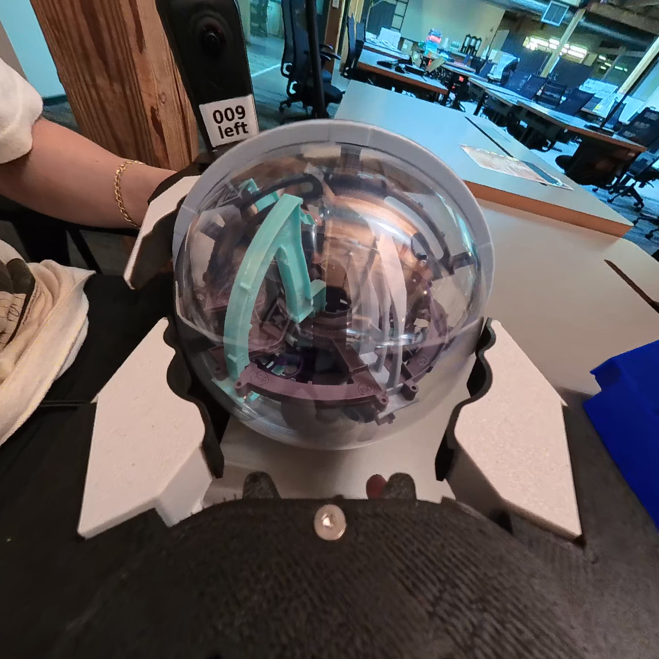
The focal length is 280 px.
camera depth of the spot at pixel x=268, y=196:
11 cm
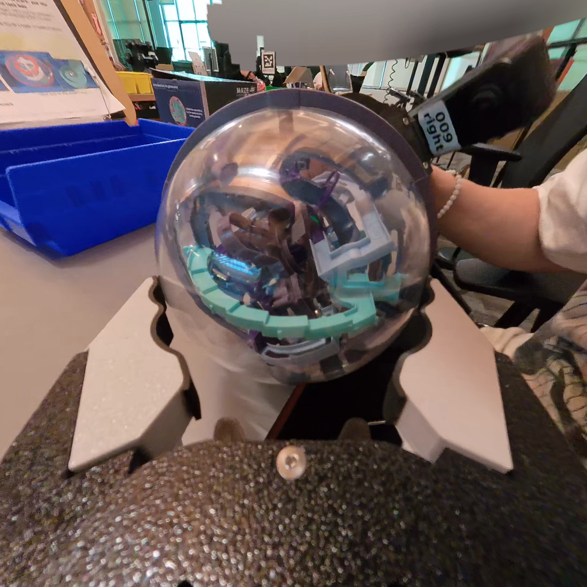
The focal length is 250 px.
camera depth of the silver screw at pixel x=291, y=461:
5 cm
